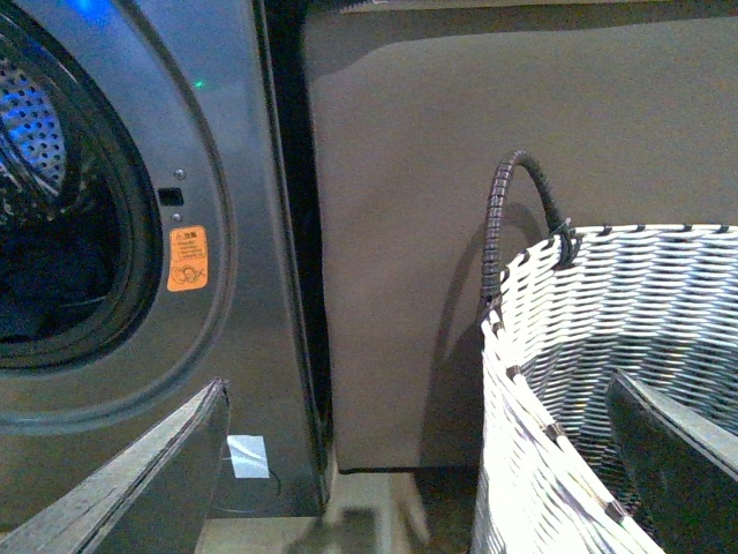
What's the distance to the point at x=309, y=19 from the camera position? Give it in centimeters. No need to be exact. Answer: 33 cm.
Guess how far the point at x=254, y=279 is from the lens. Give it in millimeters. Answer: 414 mm.
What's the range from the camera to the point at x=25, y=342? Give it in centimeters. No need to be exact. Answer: 47 cm.
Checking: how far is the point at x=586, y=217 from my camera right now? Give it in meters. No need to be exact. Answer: 0.40 m.
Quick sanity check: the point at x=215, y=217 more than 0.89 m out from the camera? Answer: No.
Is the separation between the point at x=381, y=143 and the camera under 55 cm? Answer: Yes.
